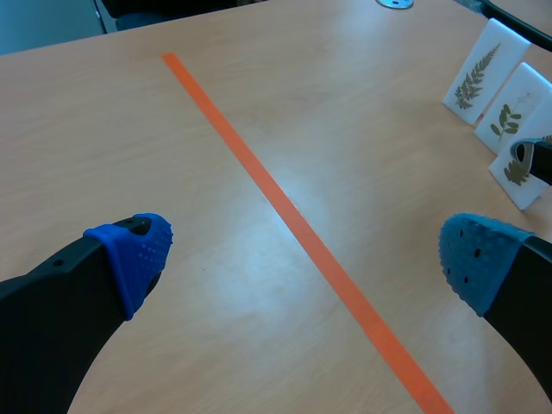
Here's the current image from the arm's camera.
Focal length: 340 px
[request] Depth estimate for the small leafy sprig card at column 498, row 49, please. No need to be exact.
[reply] 38 centimeters
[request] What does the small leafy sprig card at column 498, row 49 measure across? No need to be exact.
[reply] 5 centimeters
